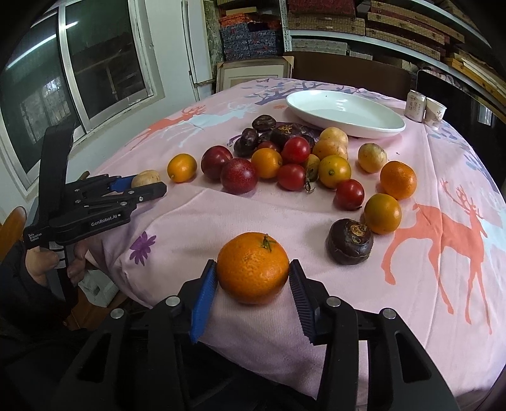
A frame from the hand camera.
Question: Which side of the large orange mandarin at <253, 267>, left or right as the camera sees it, would you poke so that it slides closer to the dark fruit at <349, 242>?
Answer: Left

Question: If the picture were mirrored vertically, on which side of the dark fruit at <349, 242> would the large orange mandarin at <253, 267> show up, left or right?
Answer: Left

